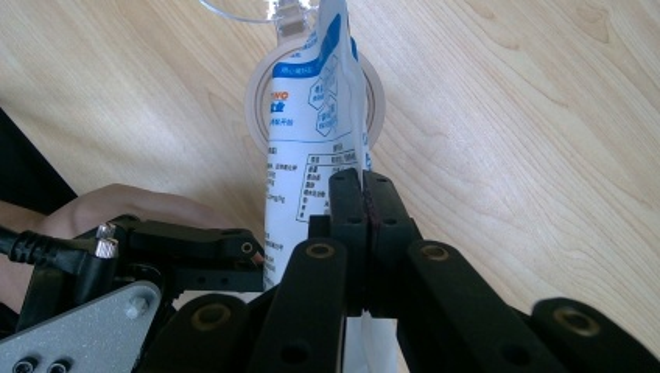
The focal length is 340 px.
Query: Camera-to-spot at pixel (659,212) range, in cm? Leave out the unit.
Result: 28.7
Query: Straight-line distance, the spot at pixel (383,45) to the pouch seen at (312,131), in cm? Leave out the unit.
Result: 17.4
Query: is the pouch seen at (312,131) closer than 33 cm to the camera
Return a boolean.
Result: true
Query: Seen from the camera, which is farther off, the spot at pixel (383,45) or the spot at pixel (294,34)?
Result: spot at pixel (383,45)
Query: Measure the spot at pixel (294,34) to the spot at pixel (548,283), straight line. (in cm) Leave out the unit.
Result: 28.3
Query: Tell me which of the spot at pixel (252,263) and the spot at pixel (548,283) is more distant from the lens.
Result: spot at pixel (548,283)
Query: Is the gap between the camera and the spot at pixel (453,126) smaller than 70 cm? Return a boolean.
Result: true
